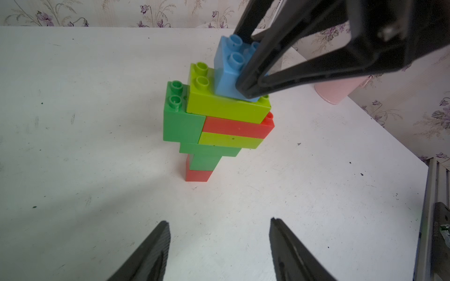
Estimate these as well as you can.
Query: Looking at the wrist camera feed, what's the up/down separation between the blue brick at (225,71) and the gripper's pointing line? (in inches) Reply in plain English.
Result: That's 3.2 inches up, gripper frame.
Query: How far does the red brick at (197,175) sit to either side of the jaws? (in inches) Reply in plain English.
Result: My estimate is 1.3 inches to the left.
Query: tcp to the blue brick at (225,71) along the approach axis, how far
(in inches) Reply in plain English.
Result: Around 1.1 inches forward.
Query: Measured only along the gripper's pointing direction, how far away from the fingertips is the red brick at (197,175)? (in inches) Reply in plain English.
Result: About 4.2 inches along the axis.
